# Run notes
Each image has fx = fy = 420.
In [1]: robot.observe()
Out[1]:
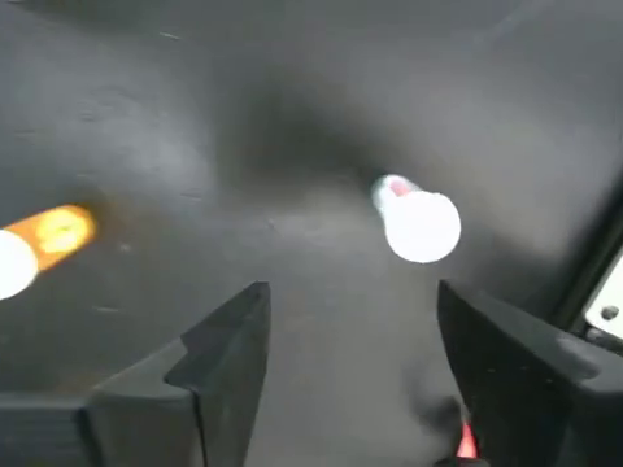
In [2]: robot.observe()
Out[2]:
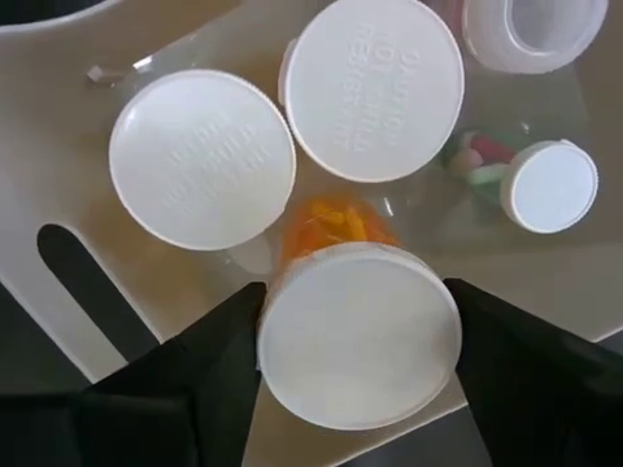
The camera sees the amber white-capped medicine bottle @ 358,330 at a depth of 86 mm.
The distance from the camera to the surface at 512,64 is 110 mm.
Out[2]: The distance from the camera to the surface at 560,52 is 105 mm.
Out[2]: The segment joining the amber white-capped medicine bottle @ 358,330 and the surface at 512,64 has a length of 82 mm.
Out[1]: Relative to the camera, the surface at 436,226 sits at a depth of 152 mm.
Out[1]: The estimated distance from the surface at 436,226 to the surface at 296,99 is 96 mm.
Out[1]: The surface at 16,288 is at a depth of 164 mm.
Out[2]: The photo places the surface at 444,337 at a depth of 87 mm.
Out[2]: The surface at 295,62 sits 88 mm from the camera.
